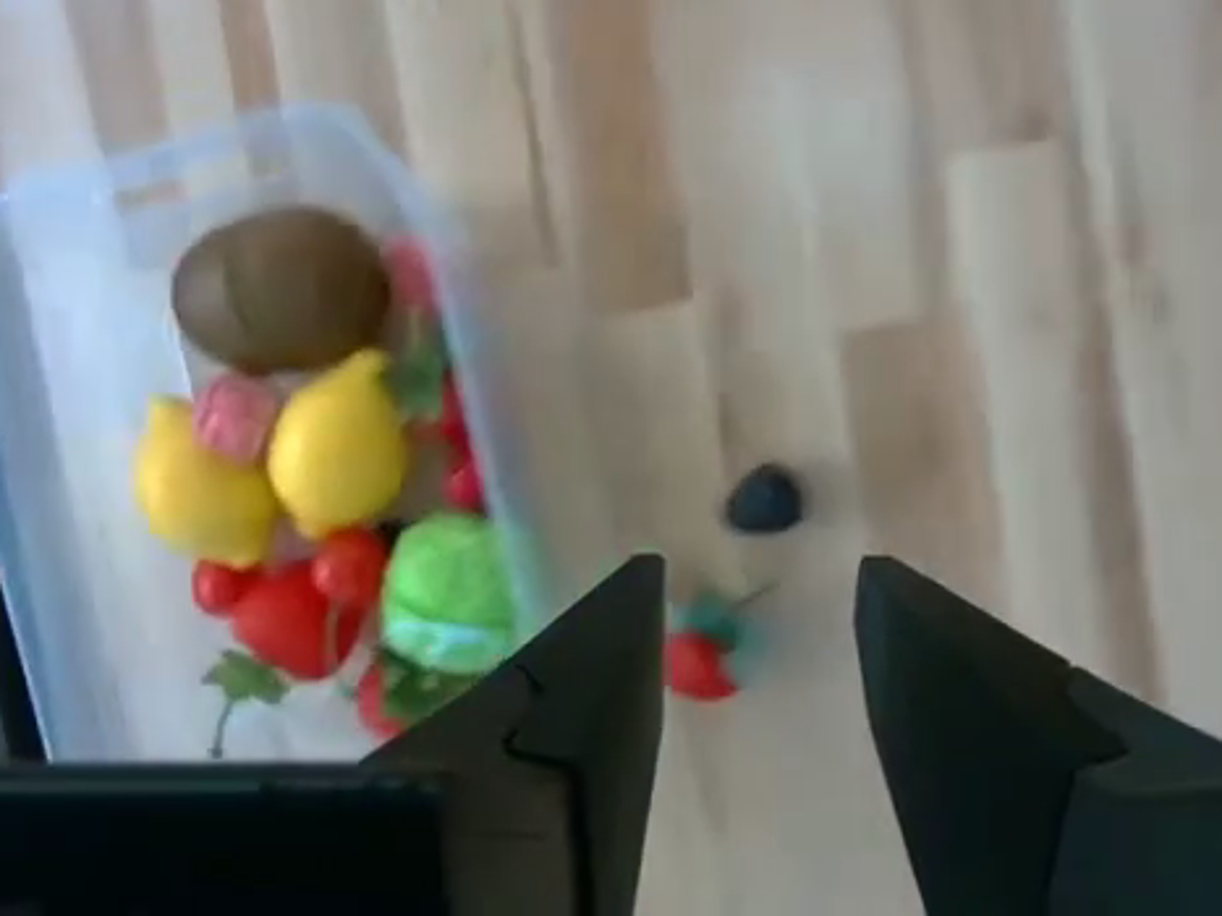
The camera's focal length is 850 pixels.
1. If a line-scan sensor read this frame column by column starting from the right edge, which would it capture first, the kiwi or the red strawberry at 697,676?
Options: the red strawberry | the kiwi
the red strawberry
2. If a laser pointer's dot moved from the red strawberry at 697,676 to the kiwi on a screen displaying this picture, would it travel left or right?
Options: right | left
left
3. Suppose the picture is drawn on a screen starting at its bottom row. Which shows up first, the red strawberry at 697,676 or the kiwi?
Options: the kiwi | the red strawberry
the red strawberry
